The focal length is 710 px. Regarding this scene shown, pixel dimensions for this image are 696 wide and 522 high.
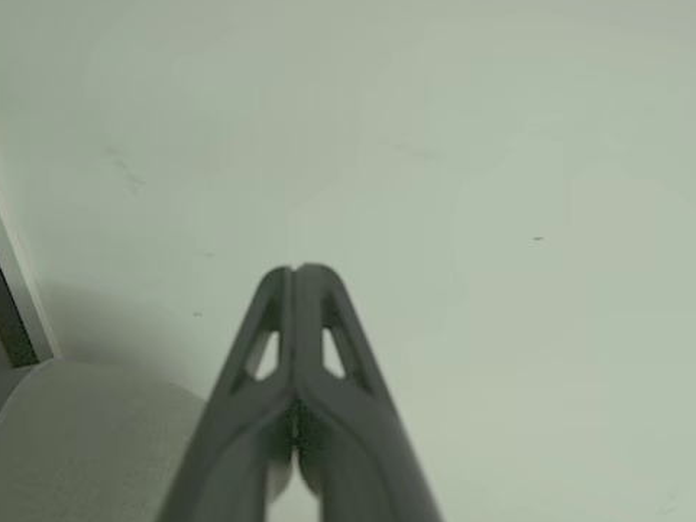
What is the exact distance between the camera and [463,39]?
478 mm

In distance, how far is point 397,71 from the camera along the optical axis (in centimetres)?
50.1

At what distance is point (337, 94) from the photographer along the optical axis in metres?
0.520

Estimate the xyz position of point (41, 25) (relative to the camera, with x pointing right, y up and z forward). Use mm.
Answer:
(-242, 187, 539)

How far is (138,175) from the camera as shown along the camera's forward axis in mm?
602

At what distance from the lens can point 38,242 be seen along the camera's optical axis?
67.3 cm

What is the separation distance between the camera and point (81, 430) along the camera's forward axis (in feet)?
1.972

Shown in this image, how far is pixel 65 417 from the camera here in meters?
0.607

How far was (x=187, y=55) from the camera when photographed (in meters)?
0.528

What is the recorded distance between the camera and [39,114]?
1.936 ft

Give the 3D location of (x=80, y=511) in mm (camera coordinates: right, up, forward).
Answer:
(-217, -205, 554)

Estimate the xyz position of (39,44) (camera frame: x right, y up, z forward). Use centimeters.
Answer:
(-24.8, 17.6, 55.0)
